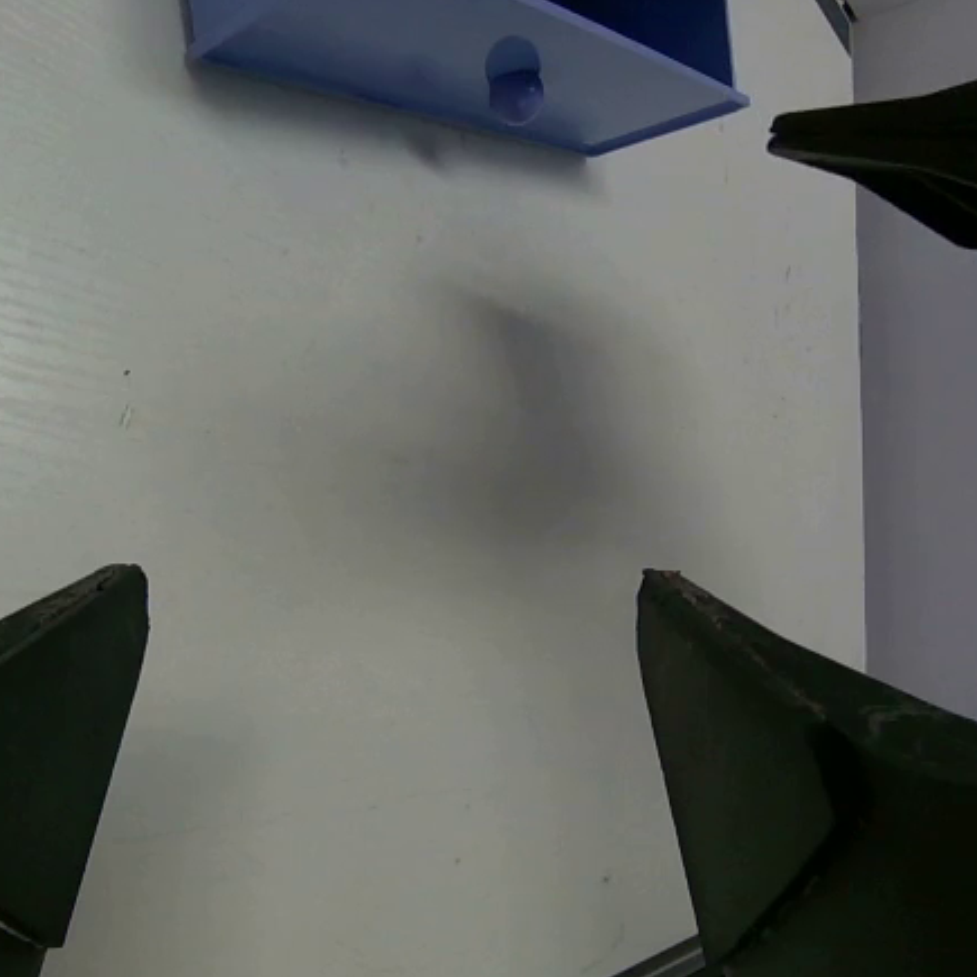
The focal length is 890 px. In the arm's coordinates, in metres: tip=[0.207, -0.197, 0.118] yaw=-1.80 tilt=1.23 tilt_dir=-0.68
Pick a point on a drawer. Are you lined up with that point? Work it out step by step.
Drawer: at (603, 48)
Going straight down, the gripper lands at: (65, 591)
Error right in the picture ≈ 0.129 m
Error up in the picture ≈ 0.177 m
Picture right, in the arm's axes = (cos(yaw), sin(yaw)) = (cos(-1.80), sin(-1.80)) = (-0.227, -0.974)
Picture up, in the arm's axes = (-sin(yaw), cos(yaw)) = (0.974, -0.227)
Move = error right × picture right + error up × picture up = 0.129 × (-0.227, -0.974) + 0.177 × (0.974, -0.227) = (0.143, -0.166) m
Target = tip + move = (0.207, -0.197) + (0.143, -0.166) = (0.350, -0.363) m
Length of the move = √(0.143² + (-0.166)²) = 0.219 m
Lined up (within 0.02 m)? 0.219 ≥ 0.02, so no
